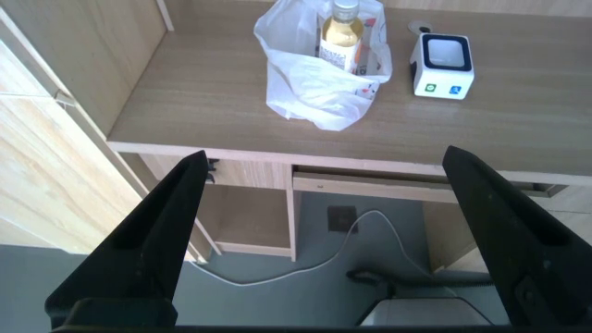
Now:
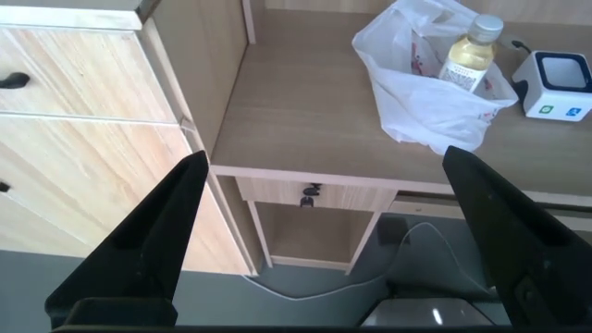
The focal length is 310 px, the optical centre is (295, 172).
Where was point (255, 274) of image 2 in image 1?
[203, 261]
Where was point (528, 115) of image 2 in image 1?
[416, 93]
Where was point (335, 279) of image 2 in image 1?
[281, 265]
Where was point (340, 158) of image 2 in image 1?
[230, 134]
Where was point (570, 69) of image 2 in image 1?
[454, 50]
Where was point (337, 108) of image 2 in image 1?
[237, 89]
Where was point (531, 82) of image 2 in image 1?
[418, 62]
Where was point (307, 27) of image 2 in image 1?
[228, 16]
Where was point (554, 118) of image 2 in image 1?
[440, 97]
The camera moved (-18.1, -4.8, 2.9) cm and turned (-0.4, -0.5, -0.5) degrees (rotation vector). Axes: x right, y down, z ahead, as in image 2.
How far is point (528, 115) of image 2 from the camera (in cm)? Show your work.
Same point in image 1: (416, 93)
Lens distortion: small
With the camera's turn undone = (416, 93) rotated by (0.4, 0.5, 0.5) degrees = (420, 91)
Shift in x = 420 − 528 = -108 px
Pixels from centre = 420 − 295 = 125 px
Depth = (focal length × move right − pixels from centre × move ahead) ÷ shift = (310 × (-18.1) − 125 × 2.9) ÷ (-108) = (-5611 − 362.5) ÷ (-108) = -5973.5 ÷ (-108) = 55.3 cm
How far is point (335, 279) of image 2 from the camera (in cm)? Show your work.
Same point in image 1: (281, 265)
Lens distortion: small
With the camera's turn undone = (281, 265) rotated by (0.4, 0.5, 0.5) degrees = (283, 262)
Shift in x = 283 − 335 = -52 px
Pixels from centre = 283 − 295 = -12 px
Depth = (focal length × move right − pixels from centre × move ahead) ÷ shift = (310 × (-18.1) − (-12) × 2.9) ÷ (-52) = (-5611 − (-34.8)) ÷ (-52) = -5576.2 ÷ (-52) = 107.2 cm
